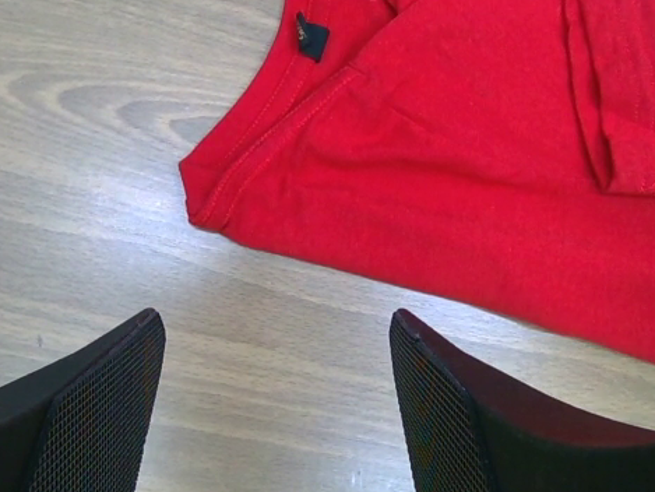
Is the surface at 590,467 in excess of 1 in from the lens?

Yes.

Checking: how far is the surface at 464,488 from my camera right now (inches)? Roughly is fine. Tell me briefly.

Roughly 3 in.

Could you estimate how far the surface at 31,0 is from the camera (inches)? Roughly is fine. Tell me briefly.

9 in, roughly.

Of the surface at 25,487 and the surface at 183,42, which one is farther from the camera? Answer in a sentence.

The surface at 183,42 lies farther out.

